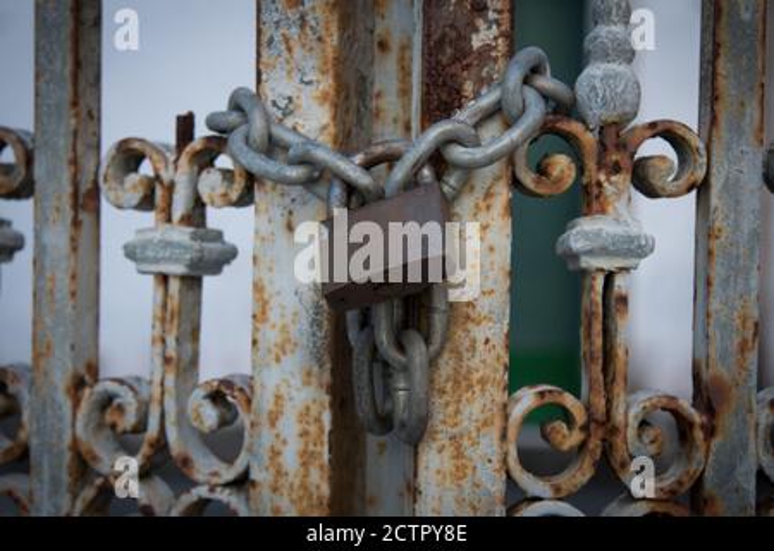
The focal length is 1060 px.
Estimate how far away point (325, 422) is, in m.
0.527
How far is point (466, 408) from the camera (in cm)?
52.1
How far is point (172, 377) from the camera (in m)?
0.550
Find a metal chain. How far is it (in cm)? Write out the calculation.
Pixel: (355, 186)
Endpoints: (365, 427), (520, 52)
Span in pixels = sqrt((520 - 365)**2 + (427 - 52)**2) = 406 px
Real span ~ 19.1 cm
Distance from the camera = focal length * real span / span in pixels = 1060 * 19.1 / 406 = 49.9 cm
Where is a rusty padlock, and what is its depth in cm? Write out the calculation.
Pixel: (394, 252)
Endpoints: (322, 291), (448, 204)
Span in pixels = sqrt((448 - 322)**2 + (291 - 204)**2) = 153 px
Real span ~ 6.9 cm
Distance from the camera = focal length * real span / span in pixels = 1060 * 6.9 / 153 = 47.8 cm
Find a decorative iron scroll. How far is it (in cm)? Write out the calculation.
Pixel: (172, 336)
Endpoints: (162, 512), (183, 119)
Span in pixels = sqrt((183 - 162)**2 + (512 - 119)**2) = 394 px
Real span ~ 20.5 cm
Distance from the camera = focal length * real span / span in pixels = 1060 * 20.5 / 394 = 55.2 cm
